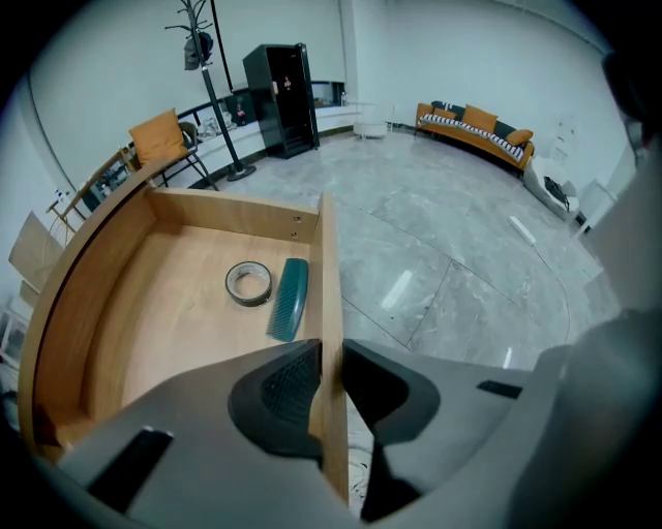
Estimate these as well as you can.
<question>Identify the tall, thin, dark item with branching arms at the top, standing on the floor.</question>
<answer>It is a coat rack.</answer>
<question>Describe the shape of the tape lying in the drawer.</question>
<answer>It is a round ring with an open center.</answer>
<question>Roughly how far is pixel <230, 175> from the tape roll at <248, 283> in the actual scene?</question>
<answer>1585 millimetres</answer>
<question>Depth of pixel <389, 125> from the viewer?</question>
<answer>2236 millimetres</answer>
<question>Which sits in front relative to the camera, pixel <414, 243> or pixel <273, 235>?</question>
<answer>pixel <273, 235></answer>
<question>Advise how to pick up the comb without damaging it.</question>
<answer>Grip its solid spine gently, avoiding the teeth.</answer>
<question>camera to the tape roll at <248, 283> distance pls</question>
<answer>169 millimetres</answer>
